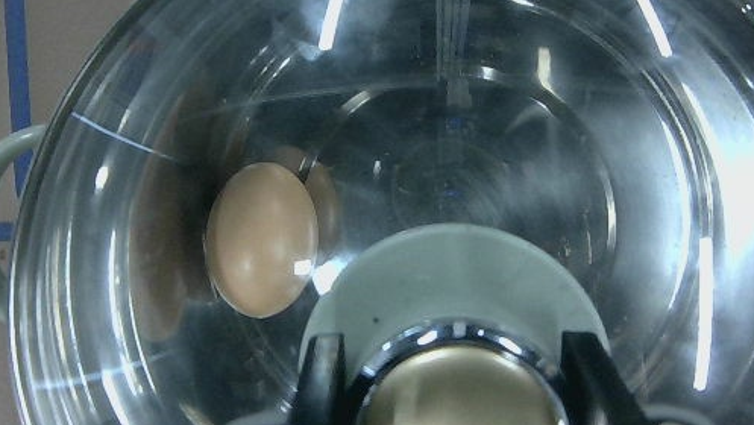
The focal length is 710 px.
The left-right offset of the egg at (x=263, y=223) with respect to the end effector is 2.5 inches left.
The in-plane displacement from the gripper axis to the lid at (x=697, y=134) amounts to 3.8 inches right and 1.6 inches up.
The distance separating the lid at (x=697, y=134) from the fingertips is 5.8 inches.
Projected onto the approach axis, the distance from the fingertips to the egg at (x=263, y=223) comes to 4.0 inches.
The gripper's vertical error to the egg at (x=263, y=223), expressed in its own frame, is 0.3 inches up.
